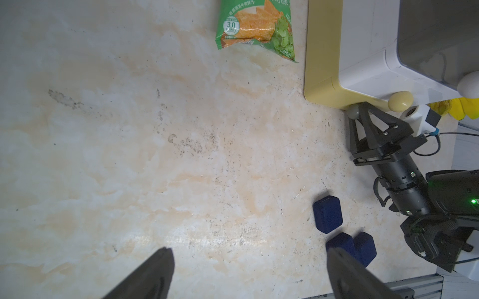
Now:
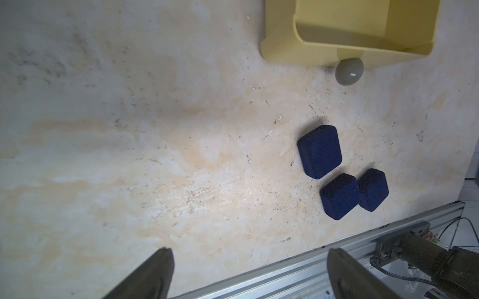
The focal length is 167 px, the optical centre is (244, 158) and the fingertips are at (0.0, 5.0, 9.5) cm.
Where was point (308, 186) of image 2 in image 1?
[318, 238]
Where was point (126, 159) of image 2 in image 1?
[215, 201]
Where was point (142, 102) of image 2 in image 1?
[232, 169]
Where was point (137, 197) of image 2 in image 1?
[213, 227]
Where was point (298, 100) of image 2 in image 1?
[315, 177]
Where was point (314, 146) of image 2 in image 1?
[325, 209]
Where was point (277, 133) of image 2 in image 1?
[301, 197]
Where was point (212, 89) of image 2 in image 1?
[268, 166]
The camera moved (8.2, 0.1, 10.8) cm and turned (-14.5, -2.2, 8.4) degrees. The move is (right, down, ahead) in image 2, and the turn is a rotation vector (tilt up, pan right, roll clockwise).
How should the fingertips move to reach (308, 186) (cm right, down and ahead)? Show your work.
Same point in image 1: (318, 238)
Lens distortion: small
Corrected for the turn = (318, 238) rotated by (14.5, 2.2, -8.4) degrees = (327, 181)
Disparity in x = 327 - 308 = 19 px
Pixels from centre = 327 - 244 = 83 px
Depth = (focal length · move right - pixels from centre · move ahead) / disparity = (167 · 8.2 - 83 · 10.8) / 19 = (1369.4 - 896.4) / 19 = 473 / 19 = 24.9 cm
Right of the camera ≈ 9.5 cm
Down from the camera ≈ 3.9 cm
Offset = (right, down, depth) - fingertips = (9.5, 3.9, 24.9) - (0.0, 5.0, 9.5) = (9.5, -1.1, 15.4) cm
Would closing now pinch that exact spot? no
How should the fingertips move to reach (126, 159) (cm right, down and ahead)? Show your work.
Same point in image 1: (215, 201)
Lens distortion: small
Corrected for the turn = (215, 201) rotated by (14.5, 2.2, -8.4) degrees = (226, 161)
Disparity in x = 226 - 126 = 100 px
Pixels from centre = 226 - 244 = -18 px
Depth = (focal length · move right - pixels from centre · move ahead) / disparity = (167 · 8.2 - (-18) · 10.8) / 100 = (1369.4 - (-194.4)) / 100 = 1563.8 / 100 = 15.6 cm
Right of the camera = (x - centre x) · depth / focal length = (126 - 244) · 15.6 / 167 = -11.0 cm
Down from the camera = (y - centre y) · depth / focal length = (159 - 158) · 15.6 / 167 = 0.1 cm
Offset = (right, down, depth) - fingertips = (-11.0, 0.1, 15.6) - (0.0, 5.0, 9.5) = (-11.0, -4.9, 6.1) cm
Would closing now pinch that exact spot? no
